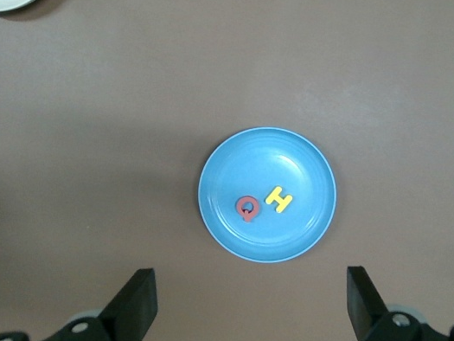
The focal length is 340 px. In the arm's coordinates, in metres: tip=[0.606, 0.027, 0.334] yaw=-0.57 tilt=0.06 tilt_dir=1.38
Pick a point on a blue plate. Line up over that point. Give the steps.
Blue plate: at (267, 184)
Spot straight below the gripper: (269, 177)
Error right in the image ≈ -0.004 m
Error up in the image ≈ -0.011 m
Image right, in the arm's axes = (cos(yaw), sin(yaw)) = (cos(-0.57), sin(-0.57)) = (0.842, -0.540)
Image up, in the arm's axes = (-sin(yaw), cos(yaw)) = (0.540, 0.842)
Move = error right × image right + error up × image up = -0.004 × (0.842, -0.540) + (-0.011) × (0.540, 0.842) = (-0.009, -0.007) m
New position = tip + move = (0.606, 0.027) + (-0.009, -0.007) = (0.597, 0.020) m
Length of the move = √((-0.009)² + (-0.007)²) = 0.011 m
Lined up to begin with (within 0.02 m)? 0.011 < 0.02, so yes
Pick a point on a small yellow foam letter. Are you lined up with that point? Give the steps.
Small yellow foam letter: at (283, 202)
Spot straight below the gripper: (269, 177)
Error right in the image ≈ 0.019 m
Error up in the image ≈ -0.035 m
Image right, in the arm's axes = (cos(yaw), sin(yaw)) = (cos(-0.57), sin(-0.57)) = (0.842, -0.540)
Image up, in the arm's axes = (-sin(yaw), cos(yaw)) = (0.540, 0.842)
Move = error right × image right + error up × image up = 0.019 × (0.842, -0.540) + (-0.035) × (0.540, 0.842) = (-0.003, -0.040) m
New position = tip + move = (0.606, 0.027) + (-0.003, -0.040) = (0.603, -0.013) m
Length of the move = √((-0.003)² + (-0.040)²) = 0.040 m
Lined up (within 0.02 m)? 0.040 ≥ 0.02, so no
